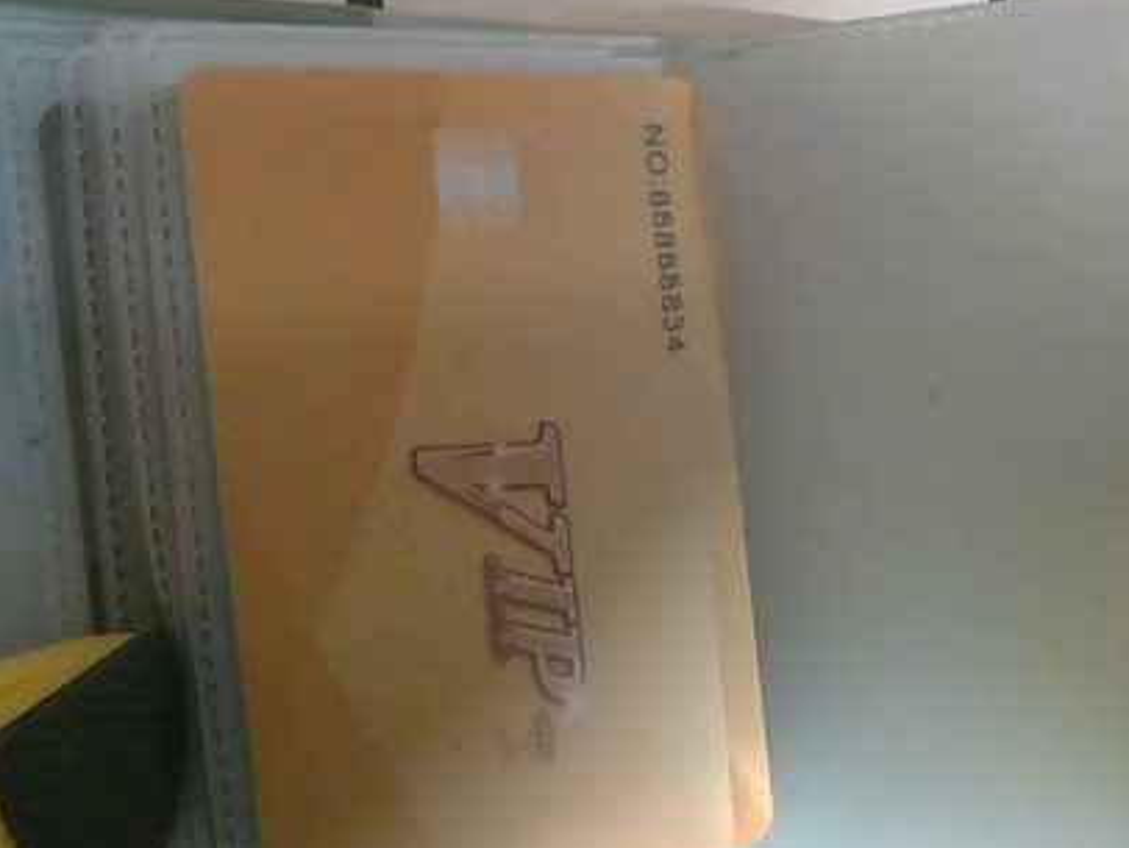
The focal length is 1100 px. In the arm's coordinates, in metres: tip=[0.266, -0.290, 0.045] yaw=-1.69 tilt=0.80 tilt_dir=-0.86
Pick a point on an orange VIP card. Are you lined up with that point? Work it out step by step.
Orange VIP card: pixel (457, 507)
Spot straight below the gripper: (597, 645)
Error right in the image ≈ -0.015 m
Error up in the image ≈ 0.014 m
Image right, in the arm's axes = (cos(yaw), sin(yaw)) = (cos(-1.69), sin(-1.69)) = (-0.119, -0.993)
Image up, in the arm's axes = (-sin(yaw), cos(yaw)) = (0.993, -0.119)
Move = error right * image right + error up * image up = -0.015 * (-0.119, -0.993) + 0.014 * (0.993, -0.119) = (0.016, 0.013) m
New position = tip + move = (0.266, -0.290) + (0.016, 0.013) = (0.282, -0.277) m
Distance to move = sqrt(0.016^2 + 0.013^2) = 0.021 m
Lined up (within 0.02 m)? 0.021 >= 0.02, so no
